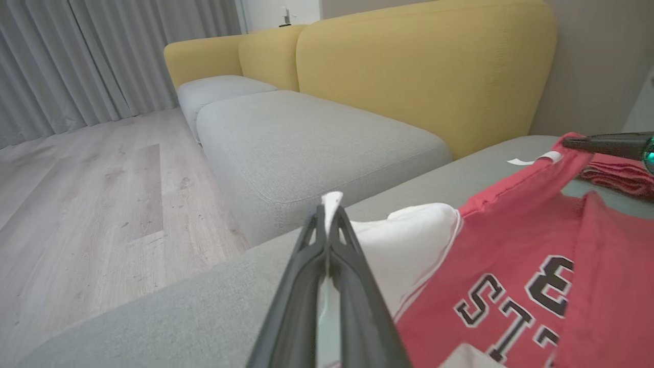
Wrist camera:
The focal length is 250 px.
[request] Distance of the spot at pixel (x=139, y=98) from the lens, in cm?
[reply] It's about 274.0 centimetres away.
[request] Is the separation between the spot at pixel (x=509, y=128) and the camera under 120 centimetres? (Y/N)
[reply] Y.
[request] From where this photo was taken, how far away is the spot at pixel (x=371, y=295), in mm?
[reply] Looks like 65 millimetres.
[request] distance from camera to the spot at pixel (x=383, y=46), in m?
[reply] Close to 0.838 metres.
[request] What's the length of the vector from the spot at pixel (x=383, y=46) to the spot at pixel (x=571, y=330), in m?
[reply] I get 0.893 metres.
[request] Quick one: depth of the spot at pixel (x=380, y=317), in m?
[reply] 0.060 metres, roughly.
